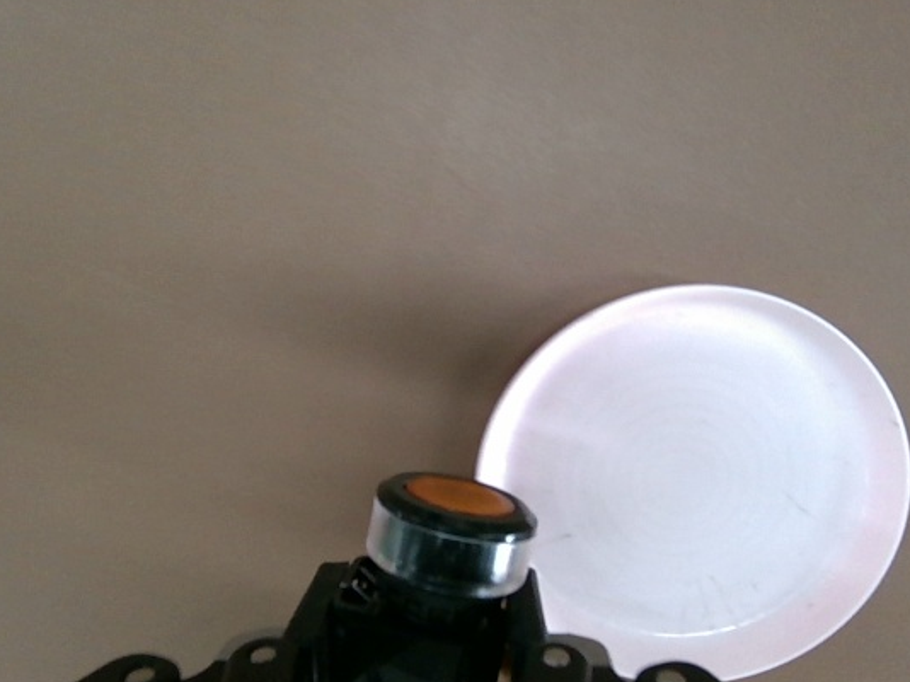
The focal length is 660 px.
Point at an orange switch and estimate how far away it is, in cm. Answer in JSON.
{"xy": [449, 541], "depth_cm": 12.8}
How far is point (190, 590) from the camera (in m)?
0.338
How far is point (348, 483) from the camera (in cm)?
32.0
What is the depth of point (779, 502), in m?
0.299
